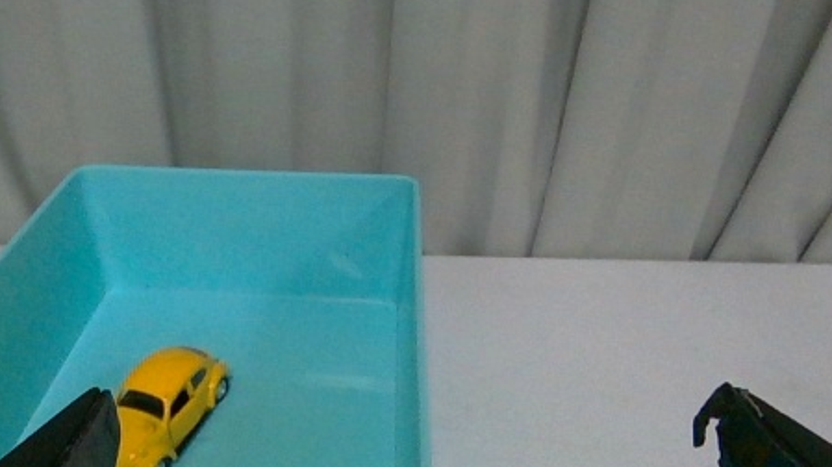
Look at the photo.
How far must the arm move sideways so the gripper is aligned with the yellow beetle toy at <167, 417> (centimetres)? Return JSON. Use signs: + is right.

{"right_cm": -9.5}

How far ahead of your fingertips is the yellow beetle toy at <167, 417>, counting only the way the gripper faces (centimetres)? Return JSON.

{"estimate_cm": 20.5}

